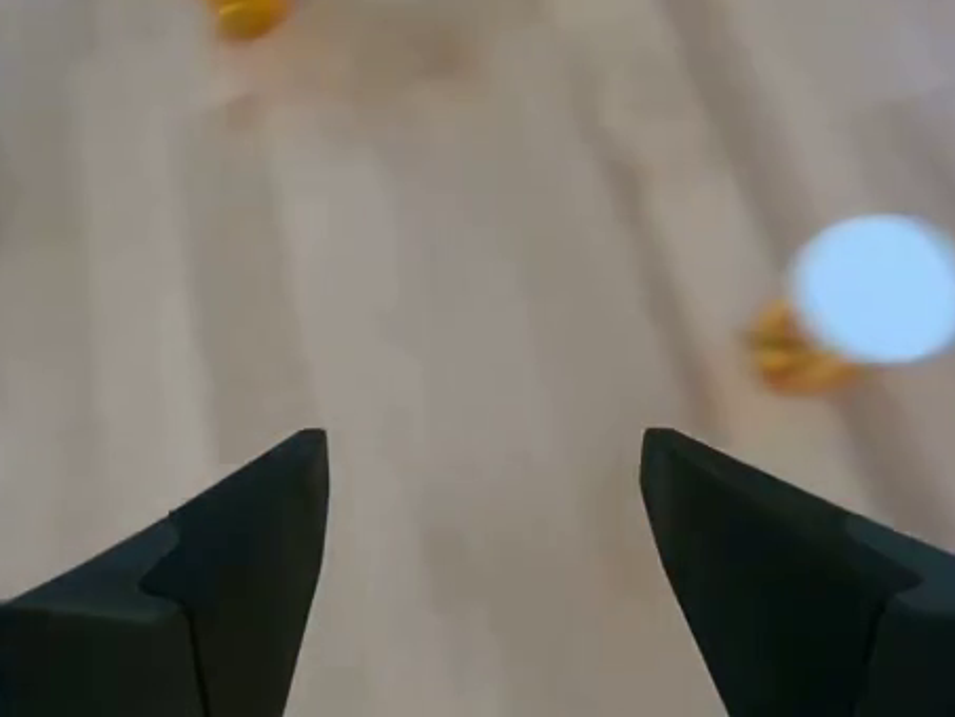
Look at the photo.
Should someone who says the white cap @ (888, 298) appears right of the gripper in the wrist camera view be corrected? no
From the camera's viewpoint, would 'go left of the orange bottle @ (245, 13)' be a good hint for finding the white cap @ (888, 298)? no
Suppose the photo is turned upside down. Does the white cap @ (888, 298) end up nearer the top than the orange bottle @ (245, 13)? yes
